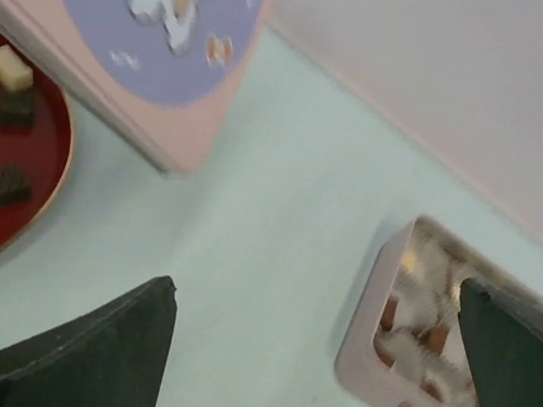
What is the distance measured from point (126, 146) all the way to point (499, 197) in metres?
0.47

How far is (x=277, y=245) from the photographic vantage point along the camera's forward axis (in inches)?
17.98

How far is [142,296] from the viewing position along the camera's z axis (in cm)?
12.8

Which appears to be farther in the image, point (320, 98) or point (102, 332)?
point (320, 98)

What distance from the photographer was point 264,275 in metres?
0.43

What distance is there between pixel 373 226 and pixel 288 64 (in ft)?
0.80

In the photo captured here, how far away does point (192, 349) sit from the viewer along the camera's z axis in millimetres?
371

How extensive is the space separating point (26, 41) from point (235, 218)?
283 mm

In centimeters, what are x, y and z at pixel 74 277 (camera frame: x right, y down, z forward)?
(-14.2, 5.4, 36.9)

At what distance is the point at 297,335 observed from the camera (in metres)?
0.41

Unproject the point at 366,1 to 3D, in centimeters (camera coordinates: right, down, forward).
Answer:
(11.4, -24.1, 59.6)

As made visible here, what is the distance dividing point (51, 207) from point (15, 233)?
4.6 cm

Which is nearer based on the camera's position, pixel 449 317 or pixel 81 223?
pixel 81 223

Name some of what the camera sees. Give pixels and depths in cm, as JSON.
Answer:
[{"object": "box", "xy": [364, 361], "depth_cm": 36.9}]

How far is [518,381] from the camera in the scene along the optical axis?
0.10 metres

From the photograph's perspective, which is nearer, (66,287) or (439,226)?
(66,287)

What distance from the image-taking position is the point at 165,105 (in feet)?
0.79

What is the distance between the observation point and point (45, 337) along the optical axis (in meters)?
0.10
